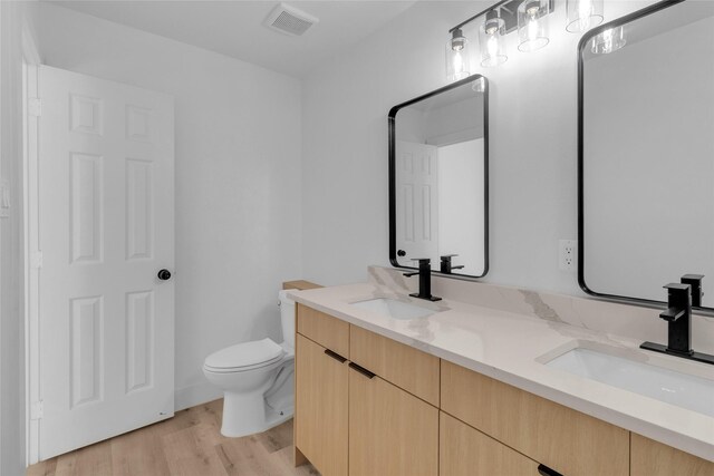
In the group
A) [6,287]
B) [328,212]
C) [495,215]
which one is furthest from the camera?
[328,212]

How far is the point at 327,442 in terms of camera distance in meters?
1.54

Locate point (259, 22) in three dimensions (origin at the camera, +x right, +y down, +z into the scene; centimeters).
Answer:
(-58, -128, 212)

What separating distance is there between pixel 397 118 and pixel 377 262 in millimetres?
847

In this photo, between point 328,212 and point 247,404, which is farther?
point 328,212

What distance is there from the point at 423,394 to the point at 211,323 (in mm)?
1876

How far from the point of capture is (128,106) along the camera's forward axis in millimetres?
2074

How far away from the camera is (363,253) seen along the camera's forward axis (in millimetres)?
2273

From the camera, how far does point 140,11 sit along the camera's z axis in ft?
6.62

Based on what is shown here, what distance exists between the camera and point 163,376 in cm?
220

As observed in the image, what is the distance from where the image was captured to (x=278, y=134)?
2.80m

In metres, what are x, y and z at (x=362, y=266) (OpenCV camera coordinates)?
(0.03, 0.19, 2.28)

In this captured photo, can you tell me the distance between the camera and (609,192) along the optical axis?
47.5 inches

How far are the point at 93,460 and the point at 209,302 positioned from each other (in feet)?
3.33

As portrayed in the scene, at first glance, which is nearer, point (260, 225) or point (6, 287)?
point (6, 287)

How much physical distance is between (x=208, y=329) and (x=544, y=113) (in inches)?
93.7

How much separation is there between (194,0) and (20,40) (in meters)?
0.86

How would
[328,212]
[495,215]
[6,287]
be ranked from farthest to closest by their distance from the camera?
[328,212] > [495,215] > [6,287]

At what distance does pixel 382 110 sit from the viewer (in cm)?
213

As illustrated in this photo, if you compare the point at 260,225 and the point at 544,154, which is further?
the point at 260,225

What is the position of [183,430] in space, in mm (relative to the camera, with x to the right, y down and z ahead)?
(-1032, 1149, 2117)

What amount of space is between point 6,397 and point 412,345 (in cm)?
133

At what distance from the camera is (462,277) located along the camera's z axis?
168 cm
